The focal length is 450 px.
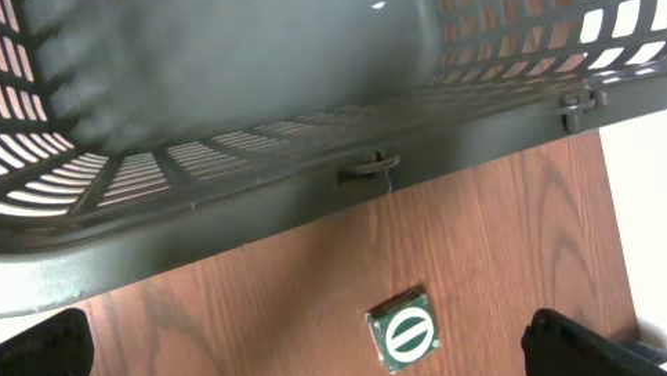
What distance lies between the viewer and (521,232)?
56.4 cm

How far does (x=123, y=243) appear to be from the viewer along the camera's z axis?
0.434 feet

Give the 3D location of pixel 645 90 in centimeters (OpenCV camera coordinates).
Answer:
(14.1, -4.4, 21.1)

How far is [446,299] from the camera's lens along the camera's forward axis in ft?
1.715

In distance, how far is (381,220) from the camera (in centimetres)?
48.2

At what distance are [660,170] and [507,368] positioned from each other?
303mm

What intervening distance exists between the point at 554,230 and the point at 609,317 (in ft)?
0.541

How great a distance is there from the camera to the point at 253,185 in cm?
15.1

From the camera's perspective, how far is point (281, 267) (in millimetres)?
440

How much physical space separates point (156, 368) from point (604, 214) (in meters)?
0.583

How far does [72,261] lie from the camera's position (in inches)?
4.98

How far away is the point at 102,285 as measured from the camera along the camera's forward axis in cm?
13.1

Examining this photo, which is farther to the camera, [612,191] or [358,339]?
[612,191]

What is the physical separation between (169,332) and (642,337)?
0.645 m

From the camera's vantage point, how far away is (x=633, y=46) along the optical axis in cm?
28.8

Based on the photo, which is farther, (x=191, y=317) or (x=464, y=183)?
(x=464, y=183)

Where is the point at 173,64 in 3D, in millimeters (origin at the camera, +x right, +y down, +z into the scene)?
(-134, -103, 362)

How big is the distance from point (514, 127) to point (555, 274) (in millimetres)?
475

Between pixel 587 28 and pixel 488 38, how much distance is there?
92 mm

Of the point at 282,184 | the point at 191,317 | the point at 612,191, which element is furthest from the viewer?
the point at 612,191

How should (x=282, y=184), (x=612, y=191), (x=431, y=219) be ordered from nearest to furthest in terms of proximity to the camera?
(x=282, y=184) → (x=431, y=219) → (x=612, y=191)

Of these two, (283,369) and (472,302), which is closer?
(283,369)

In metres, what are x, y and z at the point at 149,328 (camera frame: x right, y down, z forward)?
(-0.165, 0.126, 0.394)
